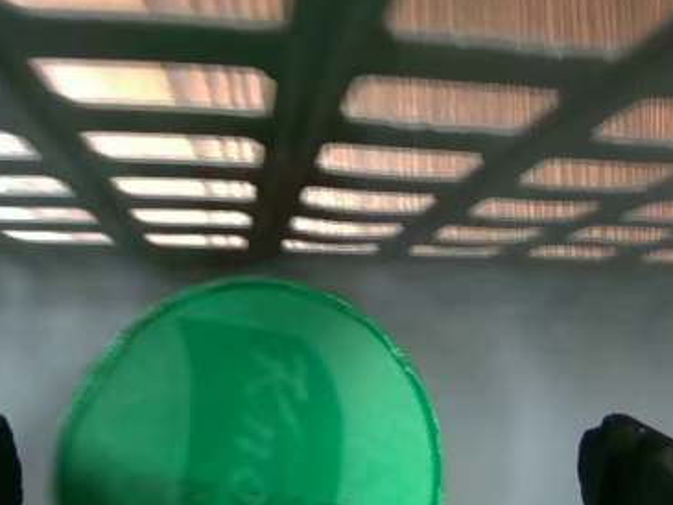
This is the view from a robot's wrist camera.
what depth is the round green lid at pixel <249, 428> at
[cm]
10.7 cm.
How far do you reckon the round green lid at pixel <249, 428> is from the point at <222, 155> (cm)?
approx 4.8 cm
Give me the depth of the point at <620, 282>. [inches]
8.1 in or so.
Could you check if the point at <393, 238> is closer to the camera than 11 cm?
no
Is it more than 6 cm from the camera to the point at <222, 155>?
yes
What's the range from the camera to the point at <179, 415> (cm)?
Around 10.6 cm.
